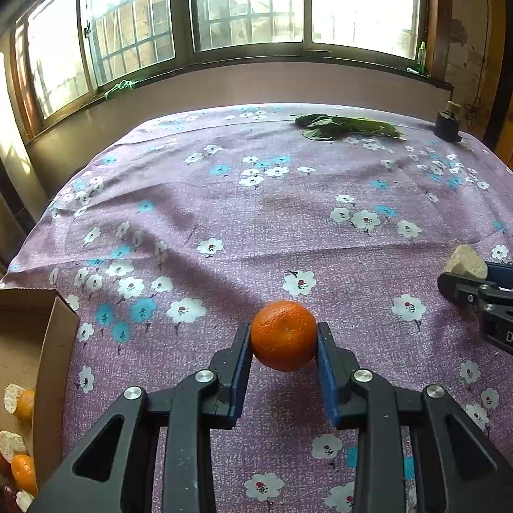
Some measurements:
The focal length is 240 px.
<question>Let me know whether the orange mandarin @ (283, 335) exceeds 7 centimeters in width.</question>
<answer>Nope.</answer>
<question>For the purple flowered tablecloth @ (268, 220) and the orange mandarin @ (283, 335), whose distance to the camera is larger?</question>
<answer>purple flowered tablecloth</answer>
